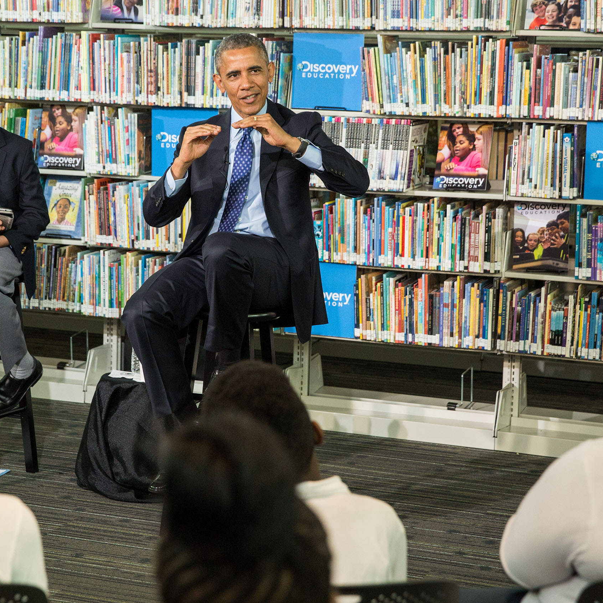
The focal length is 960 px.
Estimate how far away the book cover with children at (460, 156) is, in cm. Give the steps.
Opposite edges: (463, 123), (463, 189)
True size: about 28.8 cm
Apparent size = 189 - 123 = 66 px
Distance = focal length * true size / apparent size = 960 * 28.8 / 66 = 418.9 cm
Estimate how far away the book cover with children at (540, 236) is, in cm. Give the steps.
Opposite edges: (540, 202), (540, 270)
True size: about 28.8 cm
Apparent size = 270 - 202 = 68 px
Distance = focal length * true size / apparent size = 960 * 28.8 / 68 = 406.6 cm
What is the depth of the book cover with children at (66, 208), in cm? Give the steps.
Opposite edges: (65, 178), (62, 236)
True size: about 28.9 cm
Apparent size = sqrt((65 - 62)^2 + (236 - 178)^2) = 58 px
Distance = focal length * true size / apparent size = 960 * 28.9 / 58 = 478.3 cm
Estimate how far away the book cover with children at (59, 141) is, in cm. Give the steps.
Opposite edges: (61, 104), (61, 168)
True size: about 31.3 cm
Apparent size = 168 - 104 = 64 px
Distance = focal length * true size / apparent size = 960 * 31.3 / 64 = 469.5 cm
